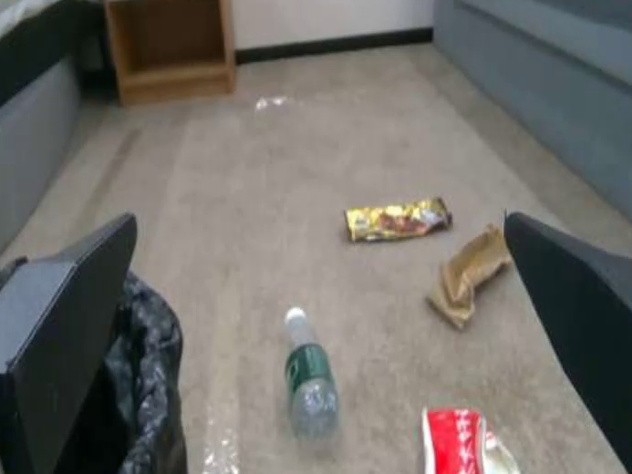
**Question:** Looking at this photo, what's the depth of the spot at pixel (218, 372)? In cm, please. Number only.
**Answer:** 63.5

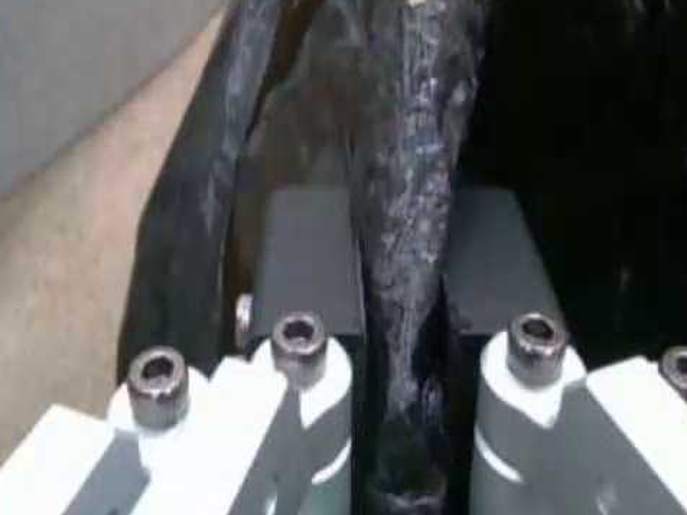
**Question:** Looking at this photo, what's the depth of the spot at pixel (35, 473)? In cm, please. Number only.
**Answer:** 7.7

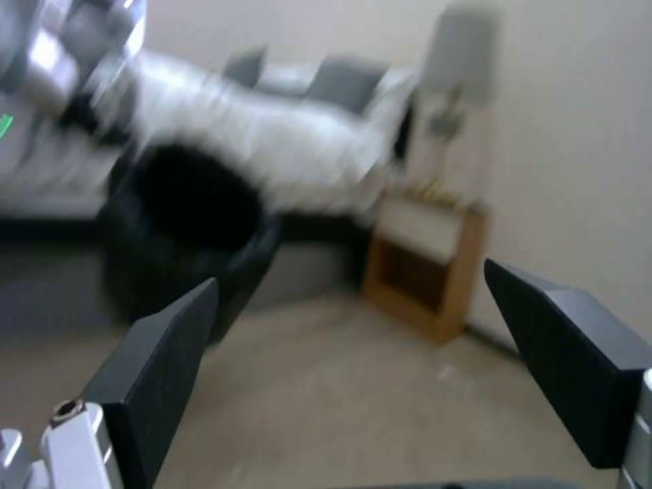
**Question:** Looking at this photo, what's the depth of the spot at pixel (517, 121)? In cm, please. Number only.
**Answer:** 128.9

